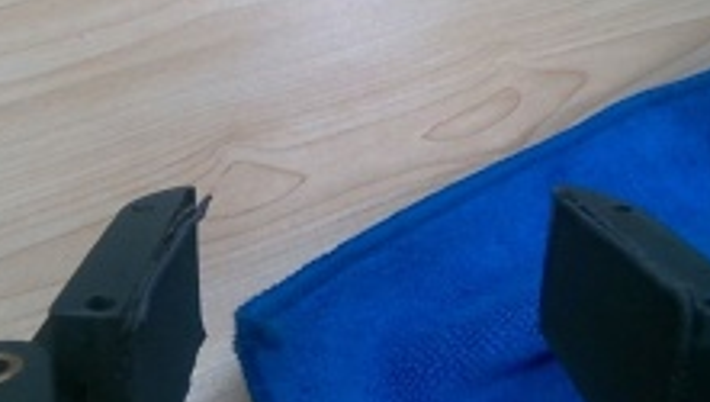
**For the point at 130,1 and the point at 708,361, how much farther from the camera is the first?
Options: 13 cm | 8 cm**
13 cm

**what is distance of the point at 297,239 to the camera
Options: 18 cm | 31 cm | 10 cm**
18 cm

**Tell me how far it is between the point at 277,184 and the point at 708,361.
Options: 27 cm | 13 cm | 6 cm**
13 cm

